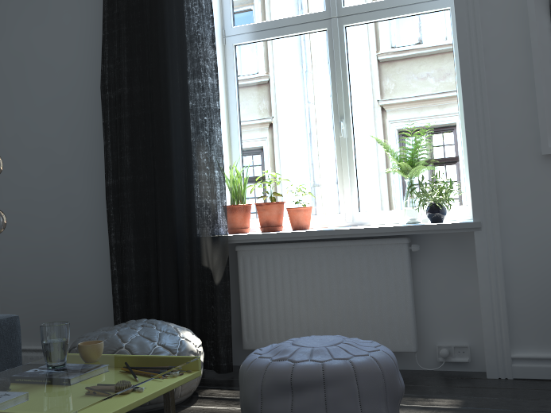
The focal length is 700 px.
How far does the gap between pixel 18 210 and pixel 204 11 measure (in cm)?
188

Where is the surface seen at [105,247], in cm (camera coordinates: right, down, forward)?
(-107, 25, 440)

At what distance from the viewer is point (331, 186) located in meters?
4.35

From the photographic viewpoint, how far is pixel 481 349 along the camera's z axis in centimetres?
366

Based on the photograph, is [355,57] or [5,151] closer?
[355,57]

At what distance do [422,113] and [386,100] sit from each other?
0.24m

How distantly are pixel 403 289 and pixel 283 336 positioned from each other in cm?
74

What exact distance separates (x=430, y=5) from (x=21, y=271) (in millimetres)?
3112

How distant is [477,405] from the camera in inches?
121

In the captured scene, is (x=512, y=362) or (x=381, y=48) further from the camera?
(x=381, y=48)

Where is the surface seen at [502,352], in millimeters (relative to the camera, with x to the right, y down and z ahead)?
(1110, 709, 3492)

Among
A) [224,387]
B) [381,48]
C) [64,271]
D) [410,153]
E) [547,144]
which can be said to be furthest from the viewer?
[64,271]

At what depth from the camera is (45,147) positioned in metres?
4.58

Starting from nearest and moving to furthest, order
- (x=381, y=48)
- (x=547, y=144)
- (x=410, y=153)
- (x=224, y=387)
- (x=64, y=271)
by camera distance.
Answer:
(x=547, y=144), (x=224, y=387), (x=410, y=153), (x=381, y=48), (x=64, y=271)

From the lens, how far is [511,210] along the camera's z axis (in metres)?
3.49

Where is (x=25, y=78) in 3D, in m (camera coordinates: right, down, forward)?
(-1.68, -0.86, 4.64)

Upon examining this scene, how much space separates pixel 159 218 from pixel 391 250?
1.34 m

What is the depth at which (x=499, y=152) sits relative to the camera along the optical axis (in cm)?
350

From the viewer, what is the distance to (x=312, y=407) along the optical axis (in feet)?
7.85

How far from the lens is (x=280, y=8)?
446 cm

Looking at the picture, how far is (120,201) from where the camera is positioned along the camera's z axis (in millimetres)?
4157

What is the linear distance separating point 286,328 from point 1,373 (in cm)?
677

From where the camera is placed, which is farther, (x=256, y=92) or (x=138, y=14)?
(x=256, y=92)
